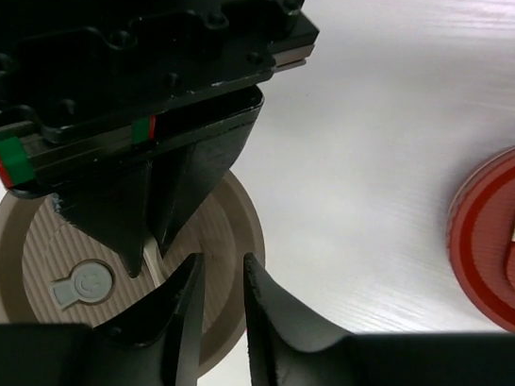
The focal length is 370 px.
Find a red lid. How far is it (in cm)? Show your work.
Location: (483, 208)
Opposite edges: (481, 166), (481, 311)
Size in pixels = 311 - 166 = 145 px
Physical size ≈ 8.4 cm
Distance from the camera = focal length × physical size / size in pixels = 370 × 8.4 / 145 = 21.4 cm
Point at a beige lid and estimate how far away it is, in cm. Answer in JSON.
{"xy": [39, 260], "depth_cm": 14.8}
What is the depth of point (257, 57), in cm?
7.9
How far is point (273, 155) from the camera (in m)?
0.321
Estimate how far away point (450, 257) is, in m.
0.218
